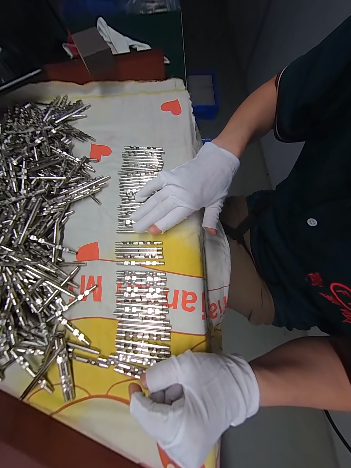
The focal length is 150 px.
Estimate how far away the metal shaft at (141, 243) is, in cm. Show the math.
Edge pixels: (115, 243), (162, 242)
True span ~ 6.9 cm
Span in pixels = sqrt((162 - 115)**2 + (243 - 242)**2) = 47 px
Distance = focal length * true span / span in pixels = 150 * 6.9 / 47 = 22.0 cm
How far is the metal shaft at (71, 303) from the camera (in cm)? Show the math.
Edge pixels: (47, 321), (97, 285)
True span ~ 8.2 cm
Span in pixels = sqrt((97 - 47)**2 + (321 - 285)**2) = 62 px
Distance = focal length * true span / span in pixels = 150 * 8.2 / 62 = 19.8 cm
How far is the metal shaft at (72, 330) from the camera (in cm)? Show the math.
Edge pixels: (59, 317), (89, 344)
True span ~ 5.3 cm
Span in pixels = sqrt((89 - 59)**2 + (344 - 317)**2) = 40 px
Distance = focal length * true span / span in pixels = 150 * 5.3 / 40 = 19.9 cm
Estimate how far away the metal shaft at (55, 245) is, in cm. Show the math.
Edge pixels: (29, 236), (76, 253)
True span ~ 7.0 cm
Span in pixels = sqrt((76 - 29)**2 + (253 - 236)**2) = 50 px
Distance = focal length * true span / span in pixels = 150 * 7.0 / 50 = 21.0 cm
